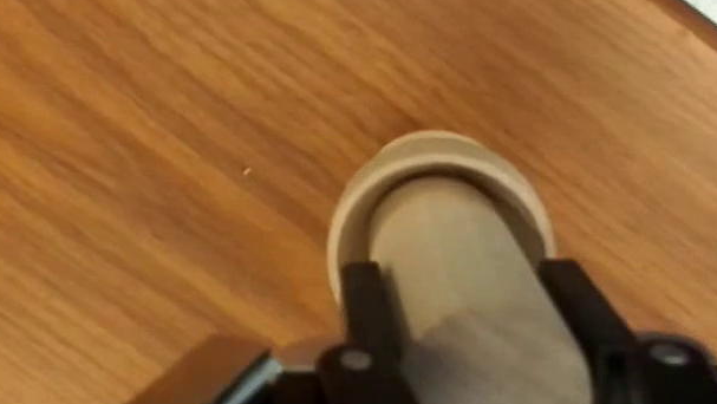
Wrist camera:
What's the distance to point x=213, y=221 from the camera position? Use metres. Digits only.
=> 0.267
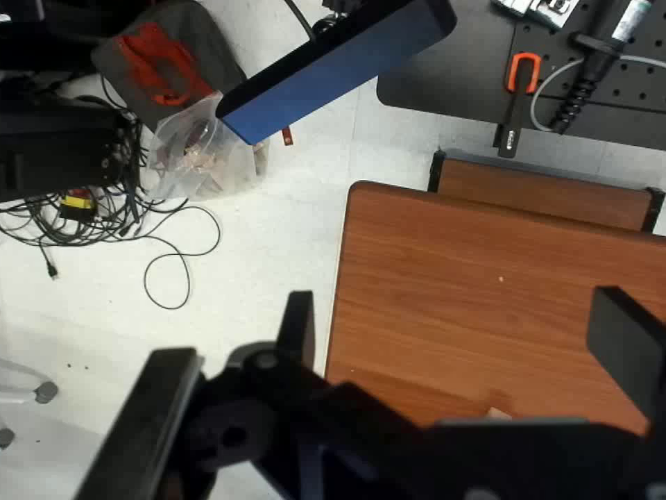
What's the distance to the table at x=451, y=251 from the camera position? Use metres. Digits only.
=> 0.587
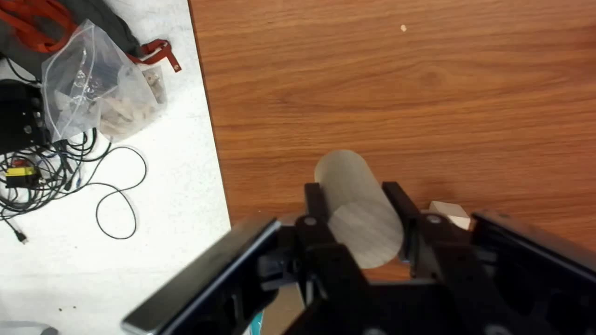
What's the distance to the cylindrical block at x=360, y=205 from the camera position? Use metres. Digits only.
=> 0.136
